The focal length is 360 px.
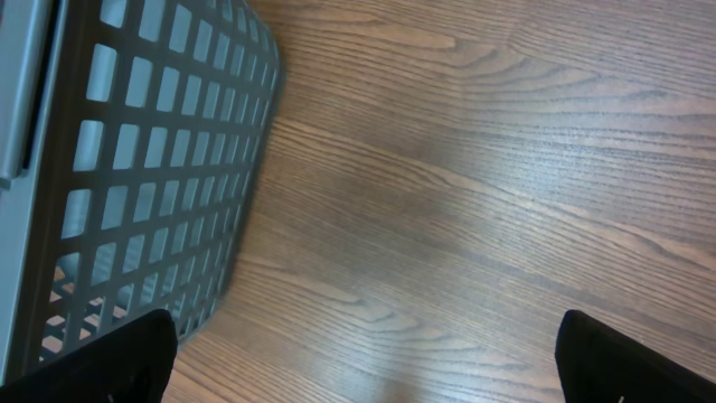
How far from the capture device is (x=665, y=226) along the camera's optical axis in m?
0.325

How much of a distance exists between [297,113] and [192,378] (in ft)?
1.209

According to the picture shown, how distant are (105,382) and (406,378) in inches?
14.90

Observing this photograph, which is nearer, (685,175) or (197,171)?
(197,171)

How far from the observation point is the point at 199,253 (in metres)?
0.338

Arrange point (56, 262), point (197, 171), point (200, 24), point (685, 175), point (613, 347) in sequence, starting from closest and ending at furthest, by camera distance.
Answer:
point (613, 347) → point (56, 262) → point (200, 24) → point (197, 171) → point (685, 175)

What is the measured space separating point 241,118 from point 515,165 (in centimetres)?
26.2

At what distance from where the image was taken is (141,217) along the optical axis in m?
0.235

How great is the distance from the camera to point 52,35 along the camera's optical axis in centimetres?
13.4

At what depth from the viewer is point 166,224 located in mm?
266

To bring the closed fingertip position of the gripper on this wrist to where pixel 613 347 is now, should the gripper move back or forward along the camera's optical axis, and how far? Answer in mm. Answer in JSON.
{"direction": "back", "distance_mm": 22}

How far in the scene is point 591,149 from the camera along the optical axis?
1.094 feet

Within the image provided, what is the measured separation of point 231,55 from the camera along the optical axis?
0.275m

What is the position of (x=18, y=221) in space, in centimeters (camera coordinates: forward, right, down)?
(14.9, -14.1, 0.7)

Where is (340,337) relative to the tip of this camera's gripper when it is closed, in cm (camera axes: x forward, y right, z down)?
(31.9, -2.1, 12.0)

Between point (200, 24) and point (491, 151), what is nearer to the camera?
point (200, 24)

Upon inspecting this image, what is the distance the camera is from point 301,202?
16.09 inches

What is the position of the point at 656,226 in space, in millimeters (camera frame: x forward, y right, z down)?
(327, 270, 22)

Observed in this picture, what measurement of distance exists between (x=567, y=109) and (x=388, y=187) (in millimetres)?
184

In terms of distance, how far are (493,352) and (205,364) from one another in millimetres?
354

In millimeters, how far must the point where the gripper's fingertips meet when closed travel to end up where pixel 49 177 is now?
149

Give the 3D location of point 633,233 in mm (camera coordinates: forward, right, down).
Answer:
(332, 253, 28)

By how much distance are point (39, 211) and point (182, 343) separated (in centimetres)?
27.0

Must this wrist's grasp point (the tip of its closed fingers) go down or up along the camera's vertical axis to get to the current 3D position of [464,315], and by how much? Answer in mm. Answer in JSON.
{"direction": "down", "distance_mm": 83}

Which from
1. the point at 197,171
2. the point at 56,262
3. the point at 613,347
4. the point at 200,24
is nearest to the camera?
the point at 613,347

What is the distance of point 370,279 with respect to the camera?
0.398 m
